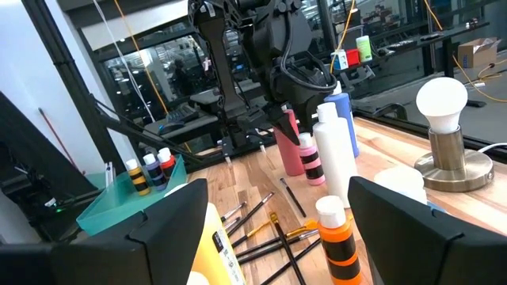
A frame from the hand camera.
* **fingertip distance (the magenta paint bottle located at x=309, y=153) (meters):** 0.37
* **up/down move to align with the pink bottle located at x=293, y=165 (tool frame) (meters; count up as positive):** -0.18
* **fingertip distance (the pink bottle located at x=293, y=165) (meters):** 0.44
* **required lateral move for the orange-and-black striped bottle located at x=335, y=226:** right
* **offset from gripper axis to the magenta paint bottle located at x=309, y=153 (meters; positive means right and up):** (0.08, -0.13)
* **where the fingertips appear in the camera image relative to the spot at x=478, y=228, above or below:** above
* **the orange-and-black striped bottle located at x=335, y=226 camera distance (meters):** 0.25
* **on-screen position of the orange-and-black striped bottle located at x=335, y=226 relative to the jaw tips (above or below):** below
